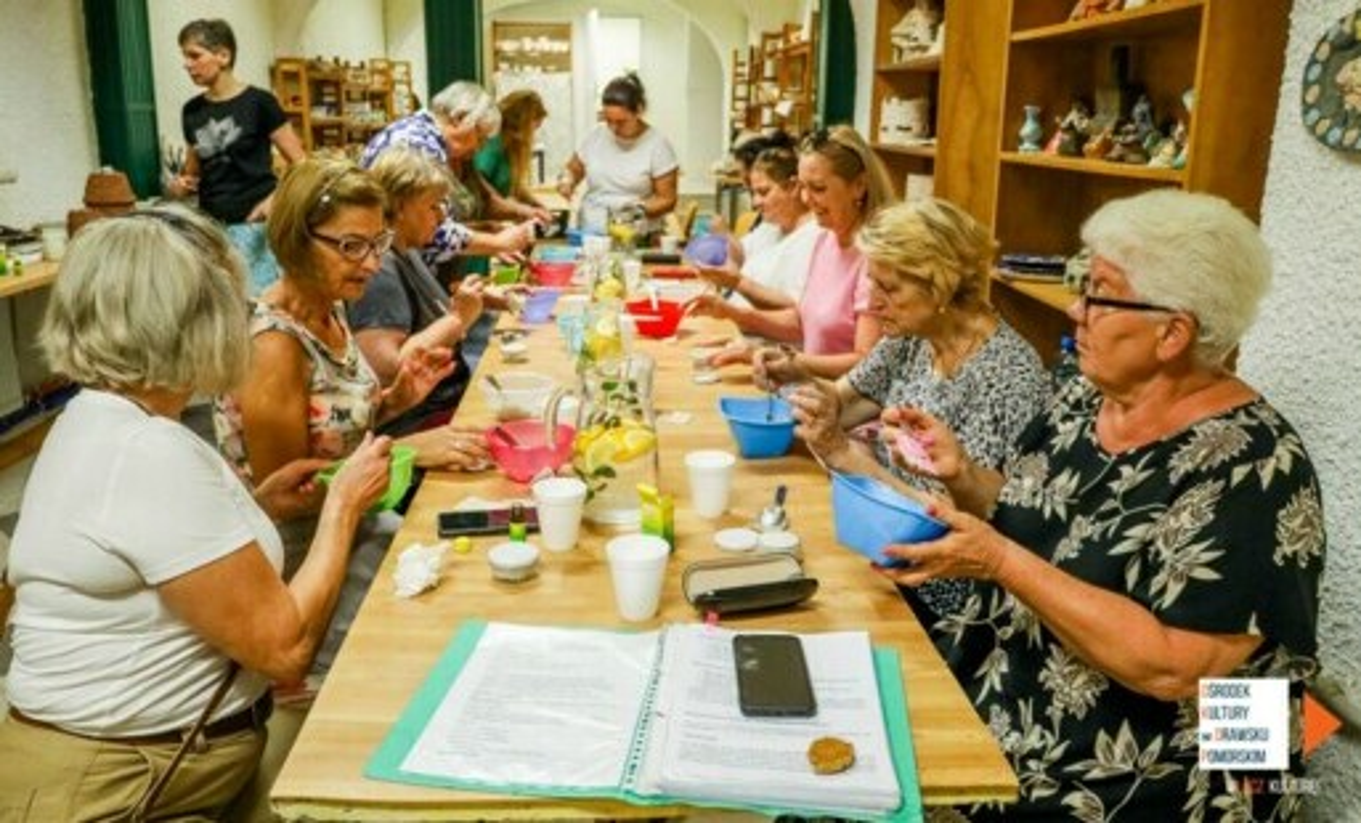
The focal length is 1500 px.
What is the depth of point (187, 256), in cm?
175.2
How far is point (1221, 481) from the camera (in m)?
1.658
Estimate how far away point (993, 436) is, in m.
2.156
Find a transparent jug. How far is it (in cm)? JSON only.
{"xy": [614, 439], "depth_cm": 197.9}
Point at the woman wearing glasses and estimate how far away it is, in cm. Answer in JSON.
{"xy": [327, 362], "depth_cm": 230.9}
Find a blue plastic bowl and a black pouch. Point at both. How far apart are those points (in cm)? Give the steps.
Blue plastic bowl: pixel (879, 519), depth ≈ 180.8 cm
Black pouch: pixel (746, 582), depth ≈ 178.6 cm
Gap in the image plane ≈ 17.8 cm
Depth gap = 180.8 − 178.6 = 2.2 cm
Straight-line distance = √(gap in the image plane² + depth gap²) = √(17.8² + 2.2²) = 17.9 cm
